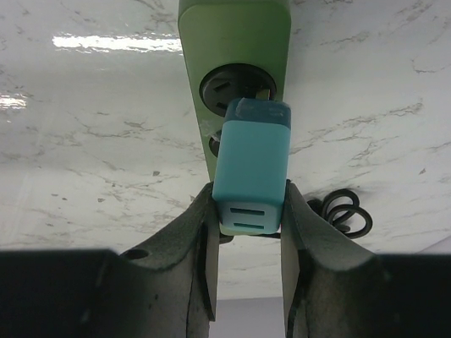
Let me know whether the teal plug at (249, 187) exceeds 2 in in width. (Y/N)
N
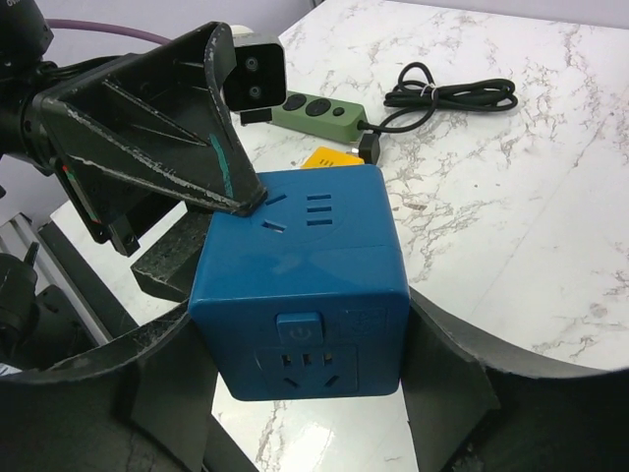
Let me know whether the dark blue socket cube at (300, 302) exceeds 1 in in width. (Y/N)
Y
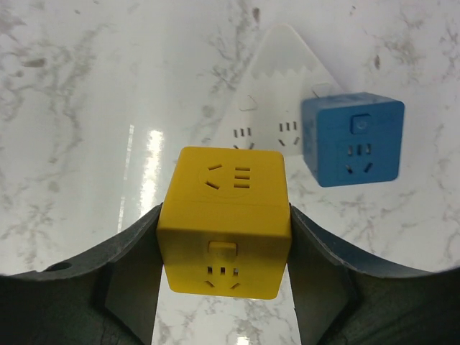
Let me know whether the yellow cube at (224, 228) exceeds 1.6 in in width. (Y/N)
Y
